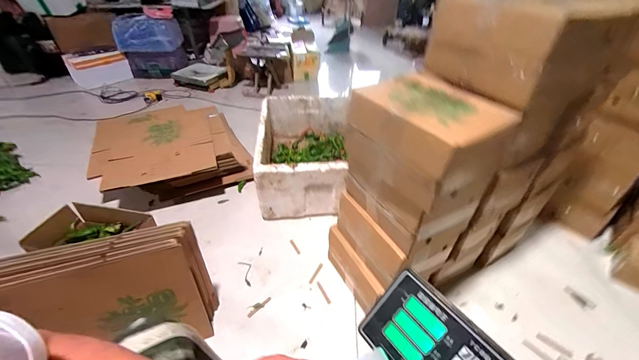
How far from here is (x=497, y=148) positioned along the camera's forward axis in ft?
1.621

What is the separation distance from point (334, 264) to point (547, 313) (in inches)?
24.95

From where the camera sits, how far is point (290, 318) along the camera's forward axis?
0.829 meters

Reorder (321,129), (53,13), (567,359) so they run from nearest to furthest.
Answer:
(567,359), (321,129), (53,13)

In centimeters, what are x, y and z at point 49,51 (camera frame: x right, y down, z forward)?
(-172.8, -81.9, 185.5)

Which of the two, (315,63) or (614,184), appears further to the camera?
(315,63)

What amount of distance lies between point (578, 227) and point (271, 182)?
1.036m

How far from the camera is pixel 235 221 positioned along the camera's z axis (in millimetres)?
1126

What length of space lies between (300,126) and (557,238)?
3.728 feet

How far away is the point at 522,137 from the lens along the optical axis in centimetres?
59.6

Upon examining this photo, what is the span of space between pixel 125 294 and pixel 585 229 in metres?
1.347

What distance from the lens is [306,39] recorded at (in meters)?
2.347

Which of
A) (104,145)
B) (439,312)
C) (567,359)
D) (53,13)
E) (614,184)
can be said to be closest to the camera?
(439,312)

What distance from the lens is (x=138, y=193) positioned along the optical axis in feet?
3.713

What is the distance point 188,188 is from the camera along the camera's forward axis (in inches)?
46.15

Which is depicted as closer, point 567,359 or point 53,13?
point 567,359

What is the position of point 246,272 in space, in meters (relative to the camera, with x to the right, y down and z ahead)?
(-0.235, 0.299, 0.936)

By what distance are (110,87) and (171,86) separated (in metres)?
0.368

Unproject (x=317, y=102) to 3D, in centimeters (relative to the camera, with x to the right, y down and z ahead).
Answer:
(-1.0, -38.1, 142.0)

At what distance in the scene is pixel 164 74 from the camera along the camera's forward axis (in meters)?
1.967

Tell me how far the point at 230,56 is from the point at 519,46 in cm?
190.5

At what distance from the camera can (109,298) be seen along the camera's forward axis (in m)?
0.624

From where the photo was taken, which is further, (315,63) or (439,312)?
(315,63)
